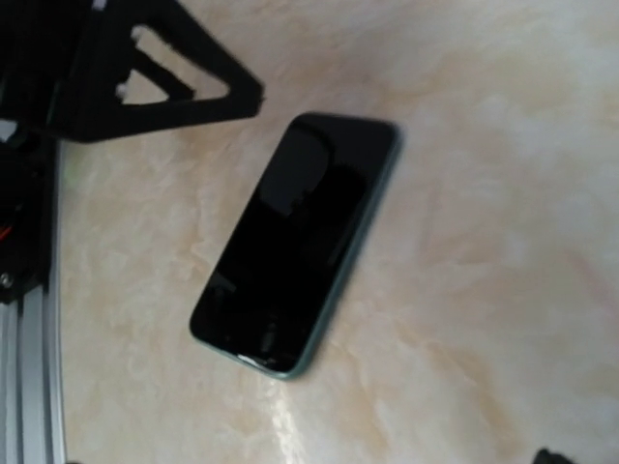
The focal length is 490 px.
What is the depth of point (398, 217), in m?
0.243
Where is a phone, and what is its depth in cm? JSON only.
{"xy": [267, 300], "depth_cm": 24.3}
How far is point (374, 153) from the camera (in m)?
0.257
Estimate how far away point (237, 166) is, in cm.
30.7
